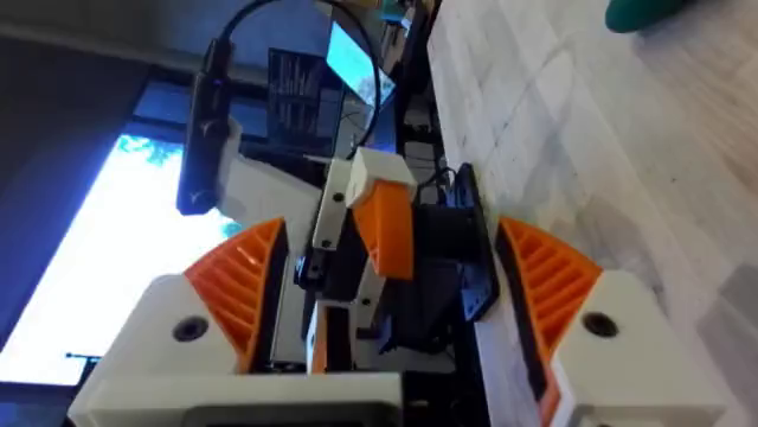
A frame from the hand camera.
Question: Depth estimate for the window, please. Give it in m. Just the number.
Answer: 2.593

